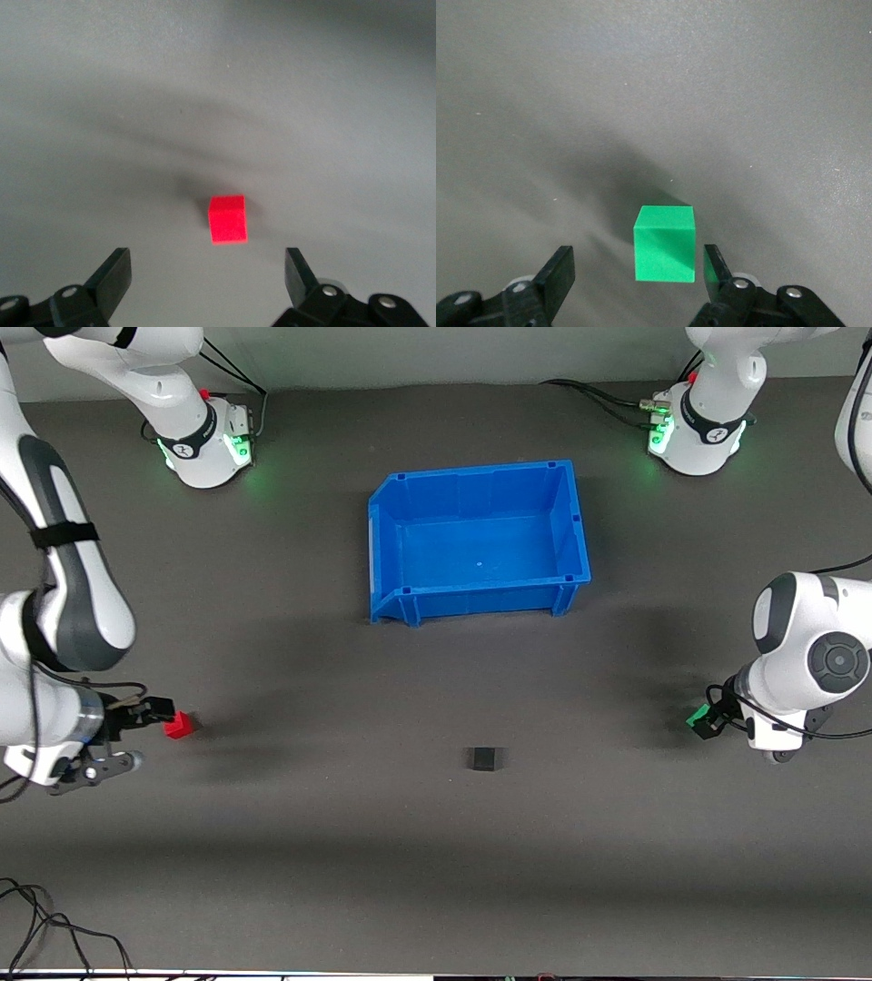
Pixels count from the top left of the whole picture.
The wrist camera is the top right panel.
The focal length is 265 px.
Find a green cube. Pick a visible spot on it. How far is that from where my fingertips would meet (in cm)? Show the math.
Where the fingertips would meet: at (639, 266), depth ≈ 16.4 cm
Green cube: at (664, 244), depth ≈ 14.8 cm
Ahead = object depth − fingertip depth = 14.8 − 16.4 = -1.6 cm
Right of the fingertips ≈ 1.5 cm
Down from the fingertips ≈ -1.9 cm
Total distance = √(ahead² + right² + down²) = √((-1.6)² + 1.5² + (-1.9)²) = 2.9 cm
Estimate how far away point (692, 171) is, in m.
0.173
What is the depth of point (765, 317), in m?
0.101
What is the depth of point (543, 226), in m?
0.188
